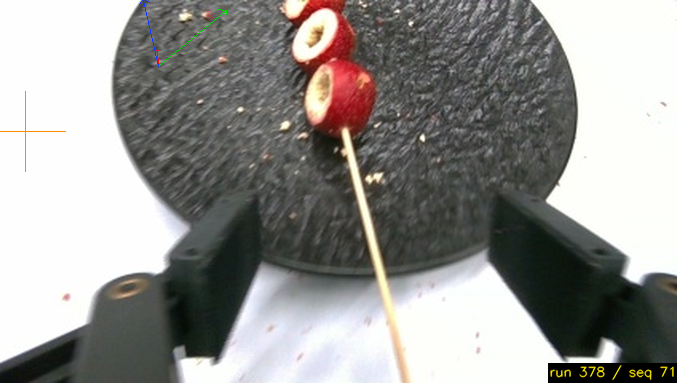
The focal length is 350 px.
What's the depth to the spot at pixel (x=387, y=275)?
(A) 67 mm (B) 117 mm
(B)
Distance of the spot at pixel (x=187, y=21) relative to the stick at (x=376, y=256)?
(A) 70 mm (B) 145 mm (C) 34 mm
(B)
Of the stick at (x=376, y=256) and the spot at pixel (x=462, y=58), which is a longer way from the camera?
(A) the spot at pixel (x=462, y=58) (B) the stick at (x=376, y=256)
(A)
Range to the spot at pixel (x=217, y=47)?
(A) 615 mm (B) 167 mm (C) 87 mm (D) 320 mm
(B)
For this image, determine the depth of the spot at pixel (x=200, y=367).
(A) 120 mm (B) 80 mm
(A)
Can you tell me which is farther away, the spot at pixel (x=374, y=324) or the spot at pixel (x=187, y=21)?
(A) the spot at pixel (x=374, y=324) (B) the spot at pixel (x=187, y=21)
(B)
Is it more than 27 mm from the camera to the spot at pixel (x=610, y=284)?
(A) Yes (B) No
(A)
